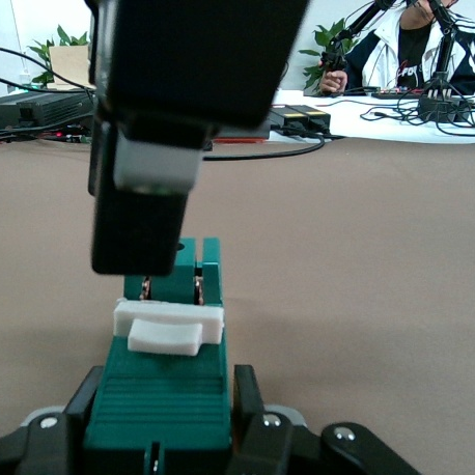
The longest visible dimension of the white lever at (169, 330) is 3.7 cm.
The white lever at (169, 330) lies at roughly 13.6 cm from the camera.
